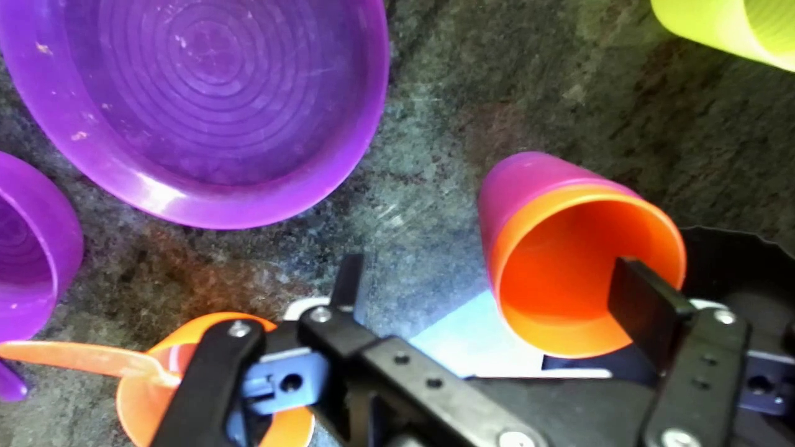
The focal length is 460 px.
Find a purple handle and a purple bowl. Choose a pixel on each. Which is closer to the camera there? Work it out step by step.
Purple handle: at (12, 385), depth: about 32.3 cm
Purple bowl: at (205, 100), depth: about 24.8 cm
Depths: 24.8 < 32.3
Answer: purple bowl
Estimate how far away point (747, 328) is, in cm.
11.1
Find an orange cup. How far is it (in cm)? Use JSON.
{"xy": [141, 398], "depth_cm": 29.5}
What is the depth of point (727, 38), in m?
0.181
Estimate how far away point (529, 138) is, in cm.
26.3
